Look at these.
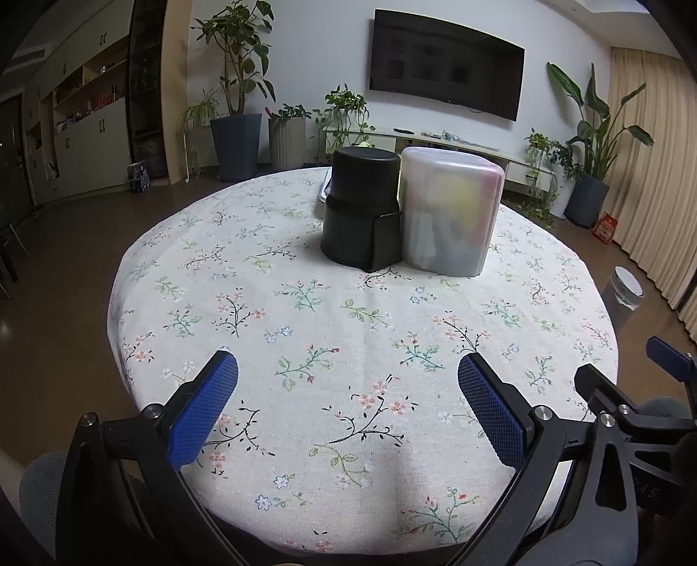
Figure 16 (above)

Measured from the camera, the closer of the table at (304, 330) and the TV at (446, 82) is the table.
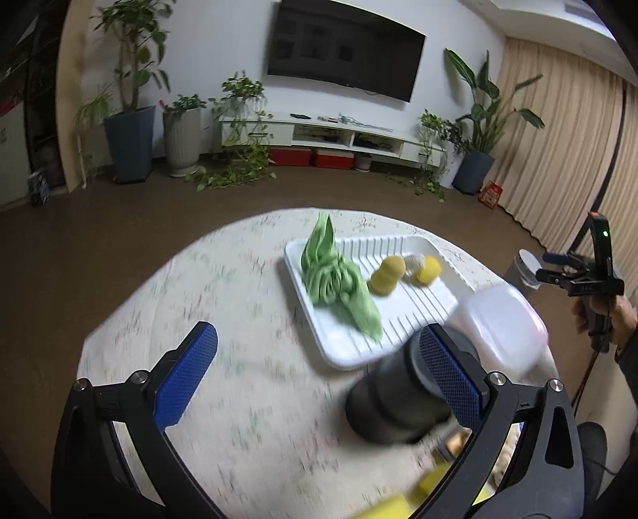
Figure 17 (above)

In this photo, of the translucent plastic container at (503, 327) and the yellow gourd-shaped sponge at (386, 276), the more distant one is the yellow gourd-shaped sponge.
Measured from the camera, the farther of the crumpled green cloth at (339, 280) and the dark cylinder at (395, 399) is the crumpled green cloth.
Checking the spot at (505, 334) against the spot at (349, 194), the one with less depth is the spot at (505, 334).
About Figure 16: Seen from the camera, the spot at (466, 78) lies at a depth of 1588 mm.
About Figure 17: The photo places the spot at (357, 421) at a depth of 186 mm.
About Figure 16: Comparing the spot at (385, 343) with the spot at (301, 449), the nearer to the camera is the spot at (301, 449).
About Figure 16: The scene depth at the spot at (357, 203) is 256 mm.
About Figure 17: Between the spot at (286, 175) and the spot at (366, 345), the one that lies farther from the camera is the spot at (286, 175).
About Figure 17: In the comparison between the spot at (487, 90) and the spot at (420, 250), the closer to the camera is the spot at (420, 250).
